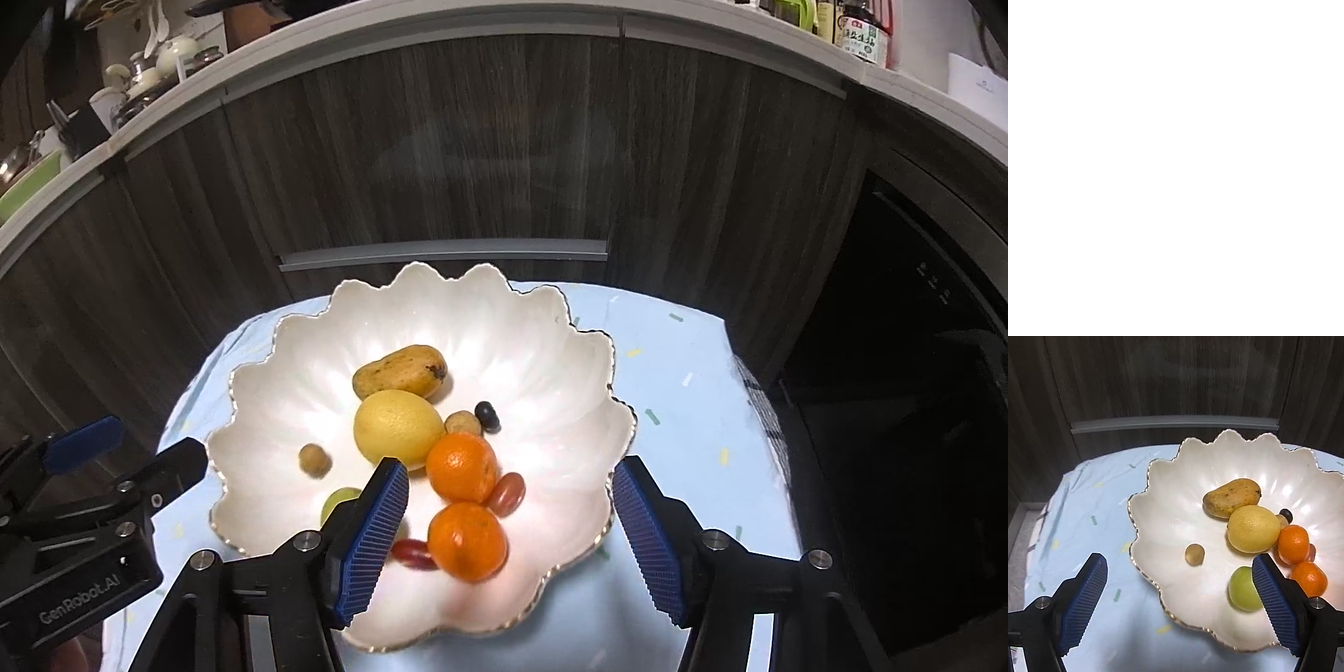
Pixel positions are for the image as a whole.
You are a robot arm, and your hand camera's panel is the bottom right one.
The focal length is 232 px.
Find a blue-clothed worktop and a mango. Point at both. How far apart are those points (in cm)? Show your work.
Blue-clothed worktop: pixel (1114, 654), depth ≈ 19.0 cm
Mango: pixel (1231, 498), depth ≈ 27.6 cm
Difference in the image plane ≈ 20.5 cm
Depth difference = 27.6 - 19.0 = 8.6 cm
Total distance = √(difference in the image plane² + depth difference²) = √(20.5² + 8.6²) = 22.2 cm
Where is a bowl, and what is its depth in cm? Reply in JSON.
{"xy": [1182, 503], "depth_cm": 29.8}
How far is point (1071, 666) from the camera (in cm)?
17.4
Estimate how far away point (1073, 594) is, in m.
0.08
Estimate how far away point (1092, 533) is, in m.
0.28
